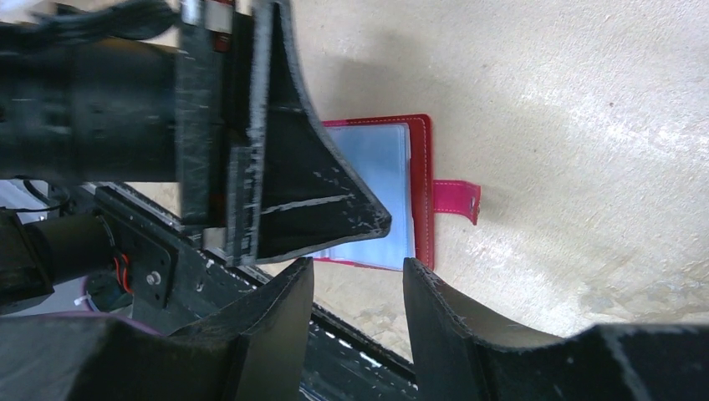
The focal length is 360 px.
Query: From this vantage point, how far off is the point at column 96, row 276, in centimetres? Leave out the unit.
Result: 40.7
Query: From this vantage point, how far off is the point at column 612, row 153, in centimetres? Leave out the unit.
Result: 19.0
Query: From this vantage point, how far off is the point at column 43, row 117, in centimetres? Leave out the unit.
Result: 11.6
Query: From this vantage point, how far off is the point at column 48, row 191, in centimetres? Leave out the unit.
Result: 40.6
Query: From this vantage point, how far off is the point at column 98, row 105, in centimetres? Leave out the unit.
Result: 12.1
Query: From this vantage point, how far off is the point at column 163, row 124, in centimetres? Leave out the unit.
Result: 12.8
